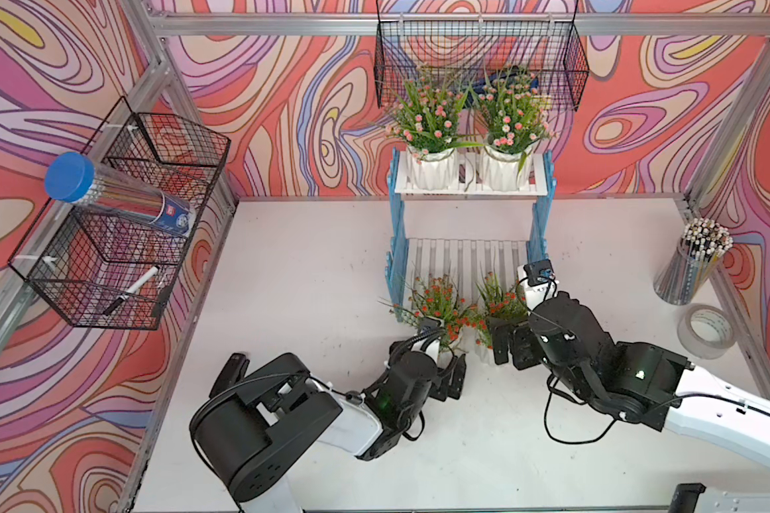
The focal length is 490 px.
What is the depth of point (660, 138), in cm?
114.4
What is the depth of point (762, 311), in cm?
101.7
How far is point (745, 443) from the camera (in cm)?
46.0
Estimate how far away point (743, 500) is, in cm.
59.5
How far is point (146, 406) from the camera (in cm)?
92.8
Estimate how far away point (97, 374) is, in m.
0.80
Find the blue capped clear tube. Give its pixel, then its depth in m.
(122, 195), 0.690 m
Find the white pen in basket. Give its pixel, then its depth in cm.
(120, 300), 72.3 cm
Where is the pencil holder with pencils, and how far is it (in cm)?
(703, 244), 90.2 cm
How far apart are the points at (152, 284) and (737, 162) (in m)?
1.20
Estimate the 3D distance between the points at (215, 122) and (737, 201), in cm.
118.8
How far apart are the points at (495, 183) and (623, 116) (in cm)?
44.4
